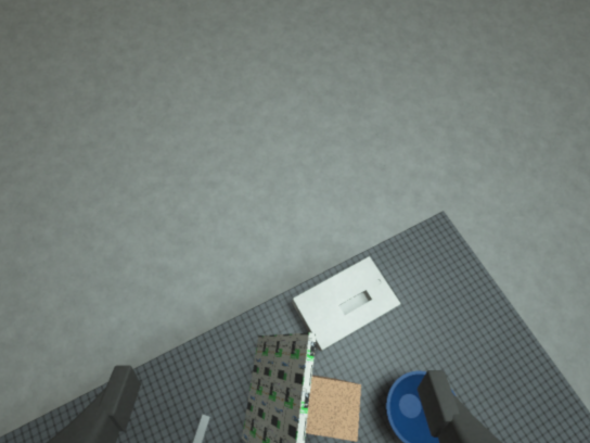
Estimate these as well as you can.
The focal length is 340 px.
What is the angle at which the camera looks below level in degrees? 66 degrees
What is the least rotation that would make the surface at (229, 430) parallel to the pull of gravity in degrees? 90 degrees
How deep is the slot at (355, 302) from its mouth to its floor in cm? 2.3 cm
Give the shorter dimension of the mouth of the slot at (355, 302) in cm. 2.0 cm
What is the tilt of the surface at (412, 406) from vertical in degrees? 90 degrees
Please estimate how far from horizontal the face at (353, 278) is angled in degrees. 0 degrees
